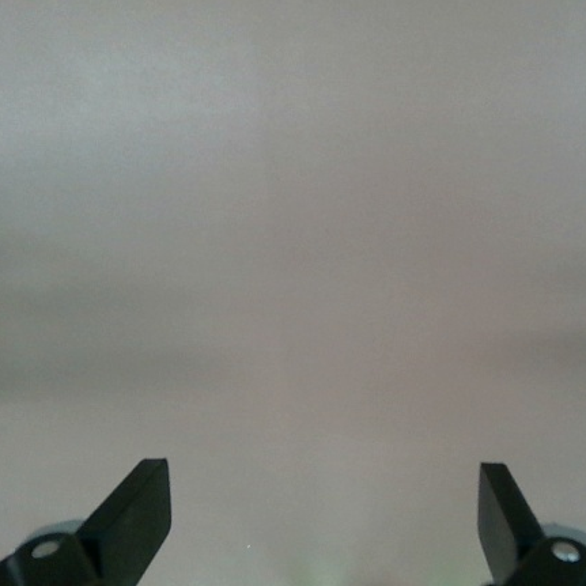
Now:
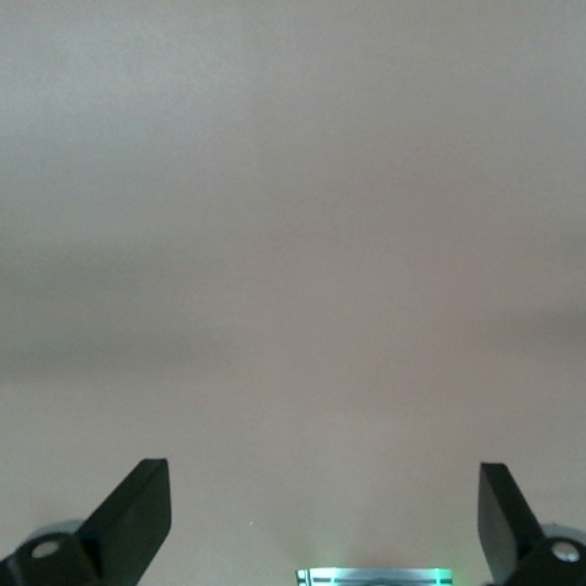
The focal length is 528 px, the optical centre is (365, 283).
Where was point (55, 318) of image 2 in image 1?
[60, 337]
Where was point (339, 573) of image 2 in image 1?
out of view
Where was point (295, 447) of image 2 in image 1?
[295, 469]
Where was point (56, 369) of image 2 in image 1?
[59, 387]
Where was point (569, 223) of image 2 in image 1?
[565, 251]
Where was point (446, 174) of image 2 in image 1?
[447, 203]
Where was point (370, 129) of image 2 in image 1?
[374, 159]
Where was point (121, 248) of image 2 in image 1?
[129, 269]
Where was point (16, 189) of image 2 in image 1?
[29, 210]
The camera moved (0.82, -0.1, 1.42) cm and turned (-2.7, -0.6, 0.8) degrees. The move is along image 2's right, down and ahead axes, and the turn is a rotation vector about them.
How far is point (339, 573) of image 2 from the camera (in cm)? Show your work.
Same point in image 1: out of view, so can't triangulate
Estimated depth ≈ 66.9 cm
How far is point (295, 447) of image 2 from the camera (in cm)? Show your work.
Same point in image 1: (295, 469)
Lens distortion: small
Corrected for the turn = (295, 469) rotated by (2.7, 0.6, -0.8) degrees = (304, 442)
Disparity in x = 304 - 295 = 9 px, too small to triangulate
Estimated depth ≈ 61.8 cm
